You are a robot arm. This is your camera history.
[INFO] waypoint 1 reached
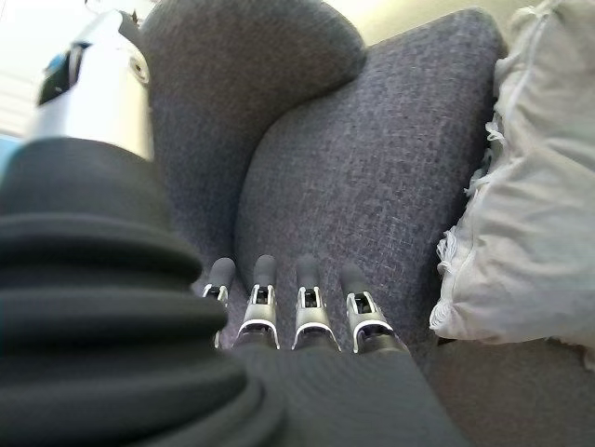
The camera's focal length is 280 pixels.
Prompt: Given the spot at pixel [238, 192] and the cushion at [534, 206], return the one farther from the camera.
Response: The spot at pixel [238, 192].

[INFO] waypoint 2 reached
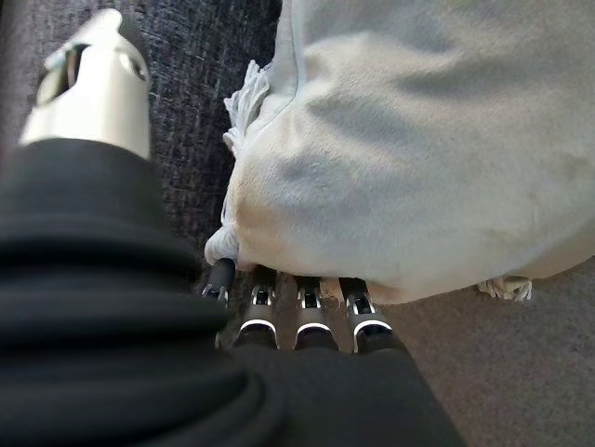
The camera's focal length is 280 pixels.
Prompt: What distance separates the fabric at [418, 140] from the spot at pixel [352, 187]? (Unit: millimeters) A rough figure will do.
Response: Roughly 28 millimetres.

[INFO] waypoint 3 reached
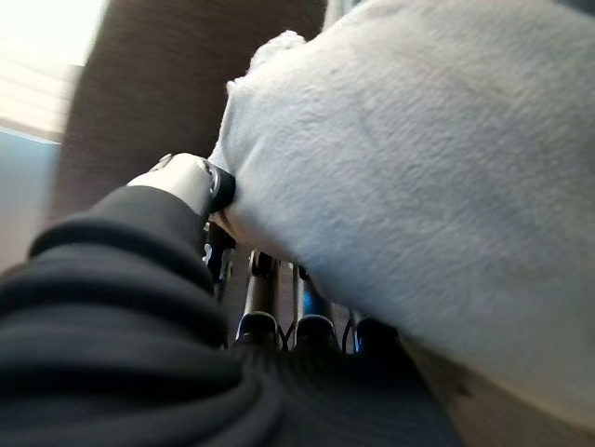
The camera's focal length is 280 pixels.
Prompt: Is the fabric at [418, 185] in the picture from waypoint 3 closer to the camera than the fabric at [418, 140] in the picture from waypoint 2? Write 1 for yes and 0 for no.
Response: 1

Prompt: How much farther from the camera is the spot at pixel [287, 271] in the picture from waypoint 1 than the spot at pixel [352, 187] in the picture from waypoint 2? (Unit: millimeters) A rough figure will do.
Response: 431 millimetres.

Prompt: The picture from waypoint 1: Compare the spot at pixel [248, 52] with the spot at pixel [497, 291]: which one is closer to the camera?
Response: The spot at pixel [497, 291].

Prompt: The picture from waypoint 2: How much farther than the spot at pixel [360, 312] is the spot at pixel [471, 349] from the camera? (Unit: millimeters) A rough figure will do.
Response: Roughly 207 millimetres.

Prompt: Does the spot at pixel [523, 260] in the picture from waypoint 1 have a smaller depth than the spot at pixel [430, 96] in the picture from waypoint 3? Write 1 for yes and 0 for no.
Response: 0

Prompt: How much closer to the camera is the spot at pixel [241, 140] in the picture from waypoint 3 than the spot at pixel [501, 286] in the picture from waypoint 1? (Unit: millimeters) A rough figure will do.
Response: 199 millimetres.

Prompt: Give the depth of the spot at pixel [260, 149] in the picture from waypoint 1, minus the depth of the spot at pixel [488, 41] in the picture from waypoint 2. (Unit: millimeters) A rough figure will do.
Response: 629 millimetres.

